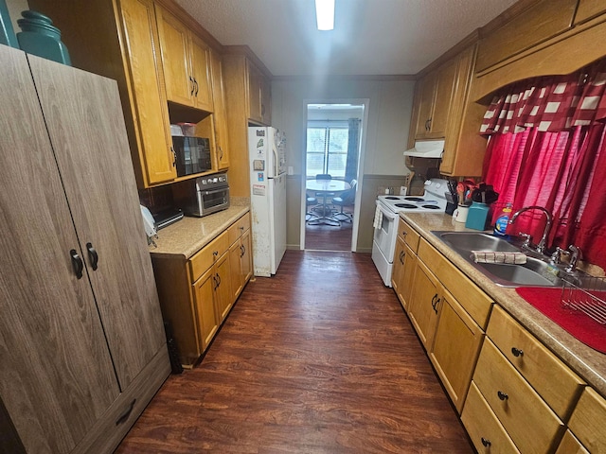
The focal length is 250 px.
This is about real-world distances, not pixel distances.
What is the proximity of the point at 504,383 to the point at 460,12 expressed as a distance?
216cm

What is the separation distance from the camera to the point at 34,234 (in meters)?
0.88

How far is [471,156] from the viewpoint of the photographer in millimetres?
2182

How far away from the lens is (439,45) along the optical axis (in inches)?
85.4

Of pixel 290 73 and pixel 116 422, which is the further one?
pixel 290 73

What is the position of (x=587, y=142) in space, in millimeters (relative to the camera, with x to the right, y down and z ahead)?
(1508, -449, 1321)

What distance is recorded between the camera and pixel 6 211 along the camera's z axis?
0.80 m

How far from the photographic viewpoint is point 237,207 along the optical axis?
2621 mm

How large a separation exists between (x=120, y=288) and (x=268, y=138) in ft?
6.00

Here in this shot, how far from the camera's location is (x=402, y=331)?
2158 mm

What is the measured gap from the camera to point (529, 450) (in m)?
0.93

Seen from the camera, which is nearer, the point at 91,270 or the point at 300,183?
the point at 91,270

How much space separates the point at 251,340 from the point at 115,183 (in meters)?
1.48

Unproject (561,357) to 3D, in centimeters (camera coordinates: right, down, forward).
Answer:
(86, 44, 83)

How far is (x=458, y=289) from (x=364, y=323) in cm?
102

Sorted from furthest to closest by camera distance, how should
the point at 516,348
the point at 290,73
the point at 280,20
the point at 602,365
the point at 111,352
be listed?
1. the point at 290,73
2. the point at 280,20
3. the point at 111,352
4. the point at 516,348
5. the point at 602,365

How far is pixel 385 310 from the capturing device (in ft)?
8.00

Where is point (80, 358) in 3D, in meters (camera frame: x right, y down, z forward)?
(-0.93, 0.56, 1.05)

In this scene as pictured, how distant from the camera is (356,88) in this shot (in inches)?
127

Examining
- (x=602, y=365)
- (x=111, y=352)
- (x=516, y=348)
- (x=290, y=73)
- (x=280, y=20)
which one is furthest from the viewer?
(x=290, y=73)

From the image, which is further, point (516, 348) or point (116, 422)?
point (116, 422)

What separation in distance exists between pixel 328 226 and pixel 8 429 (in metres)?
4.40

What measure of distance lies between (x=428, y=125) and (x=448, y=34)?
35.0 inches
